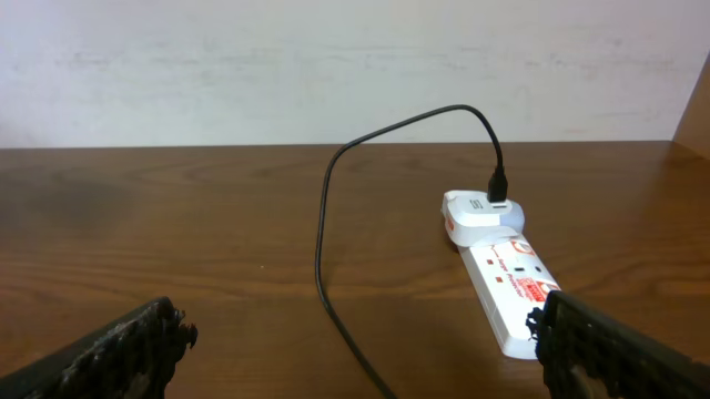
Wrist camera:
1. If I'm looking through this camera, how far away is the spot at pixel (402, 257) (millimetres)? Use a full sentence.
The distance from the camera to the spot at pixel (402, 257) is 364 millimetres.
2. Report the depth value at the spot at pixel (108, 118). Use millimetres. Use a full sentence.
The depth of the spot at pixel (108, 118) is 589 millimetres.
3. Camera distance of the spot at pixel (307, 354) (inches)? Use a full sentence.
The camera is separated from the spot at pixel (307, 354) by 10.6 inches.
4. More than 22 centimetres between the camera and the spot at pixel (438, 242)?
Yep.
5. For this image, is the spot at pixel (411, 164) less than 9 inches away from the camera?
Nope.
